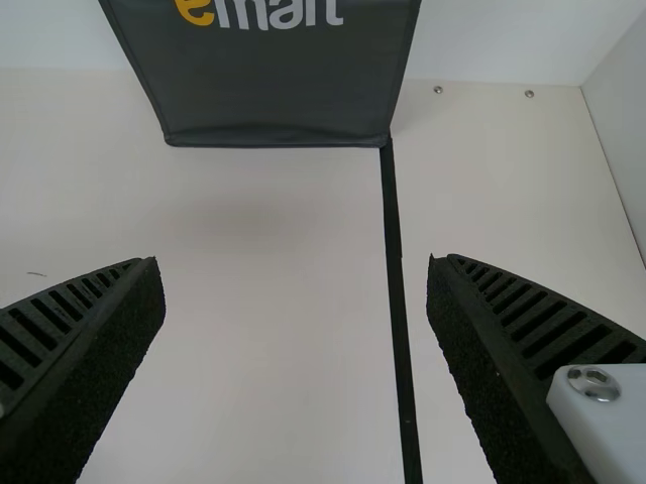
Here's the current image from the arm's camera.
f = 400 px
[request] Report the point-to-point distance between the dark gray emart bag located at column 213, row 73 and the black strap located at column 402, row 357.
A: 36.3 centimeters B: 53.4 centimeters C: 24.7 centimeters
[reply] A: 36.3 centimeters
